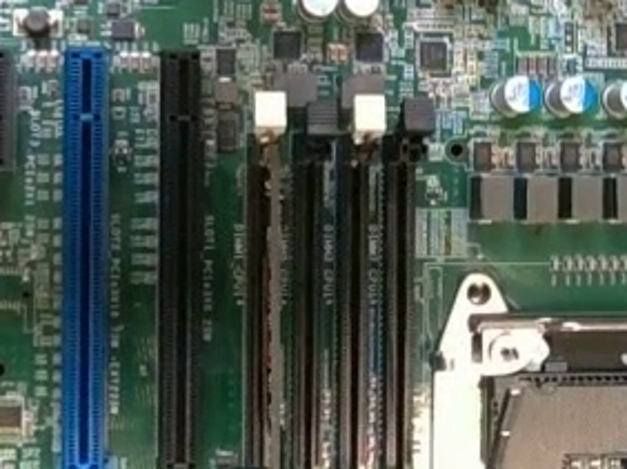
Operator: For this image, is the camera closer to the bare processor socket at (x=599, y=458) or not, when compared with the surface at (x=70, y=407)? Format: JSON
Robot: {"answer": false}
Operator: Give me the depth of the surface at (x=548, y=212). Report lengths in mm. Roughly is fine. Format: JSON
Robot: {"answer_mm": 204}
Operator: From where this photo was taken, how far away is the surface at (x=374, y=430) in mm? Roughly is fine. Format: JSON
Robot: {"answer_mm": 203}
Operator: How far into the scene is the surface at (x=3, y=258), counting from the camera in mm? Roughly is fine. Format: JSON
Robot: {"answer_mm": 187}
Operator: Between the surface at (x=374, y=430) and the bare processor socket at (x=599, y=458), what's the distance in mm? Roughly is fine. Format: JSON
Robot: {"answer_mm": 53}
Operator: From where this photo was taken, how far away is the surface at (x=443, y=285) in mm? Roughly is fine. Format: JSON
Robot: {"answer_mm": 205}
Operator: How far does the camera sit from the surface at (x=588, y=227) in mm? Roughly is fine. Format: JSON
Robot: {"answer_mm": 210}
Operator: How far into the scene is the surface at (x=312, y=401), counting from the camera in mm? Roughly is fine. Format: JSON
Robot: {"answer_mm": 199}
